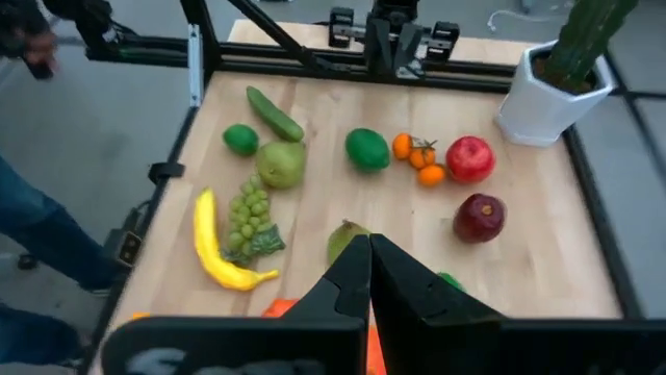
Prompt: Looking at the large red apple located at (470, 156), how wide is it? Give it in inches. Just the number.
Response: 3

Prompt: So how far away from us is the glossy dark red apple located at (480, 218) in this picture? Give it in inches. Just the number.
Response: 19

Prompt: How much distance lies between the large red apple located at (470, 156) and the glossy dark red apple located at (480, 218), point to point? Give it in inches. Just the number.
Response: 4

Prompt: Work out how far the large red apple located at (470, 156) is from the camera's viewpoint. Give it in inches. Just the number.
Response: 21

